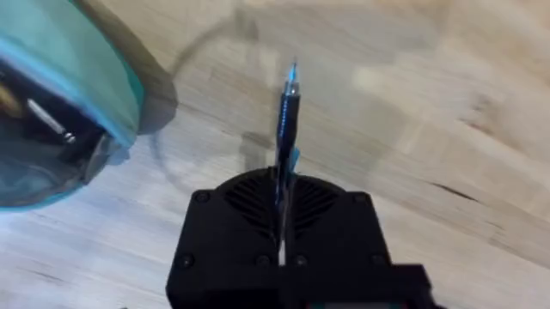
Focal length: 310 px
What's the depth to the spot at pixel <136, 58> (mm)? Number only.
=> 233
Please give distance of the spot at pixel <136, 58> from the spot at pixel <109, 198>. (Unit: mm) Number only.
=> 123
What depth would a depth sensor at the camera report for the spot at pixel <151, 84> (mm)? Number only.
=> 240
